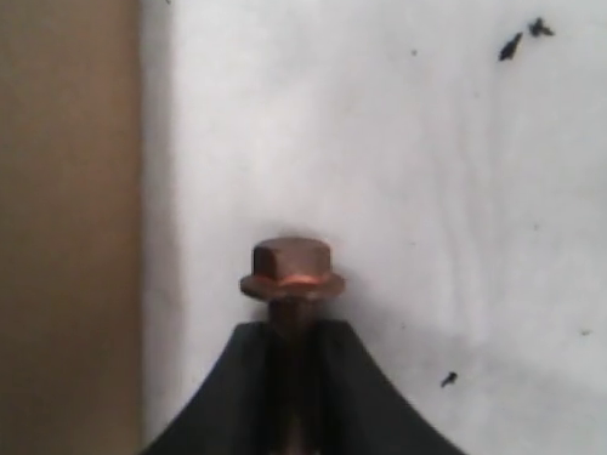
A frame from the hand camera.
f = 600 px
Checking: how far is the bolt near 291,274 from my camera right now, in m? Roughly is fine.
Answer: 0.11 m
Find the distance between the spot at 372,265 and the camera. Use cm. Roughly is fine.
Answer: 12 cm
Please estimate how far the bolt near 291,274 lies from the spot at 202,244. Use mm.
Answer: 30 mm
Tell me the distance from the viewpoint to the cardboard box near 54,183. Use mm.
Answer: 97 mm
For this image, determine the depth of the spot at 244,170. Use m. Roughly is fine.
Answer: 0.13 m
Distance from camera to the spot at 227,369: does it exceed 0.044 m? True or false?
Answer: true
